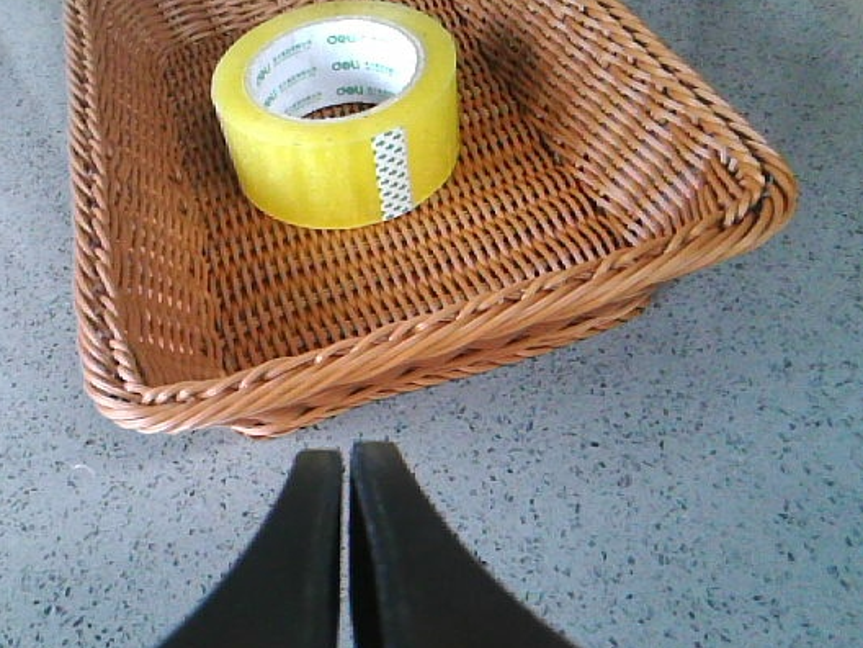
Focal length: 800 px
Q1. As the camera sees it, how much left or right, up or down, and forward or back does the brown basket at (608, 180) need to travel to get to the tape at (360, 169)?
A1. left 10.5 cm, up 0.4 cm, back 0.5 cm

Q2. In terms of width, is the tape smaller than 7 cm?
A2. no

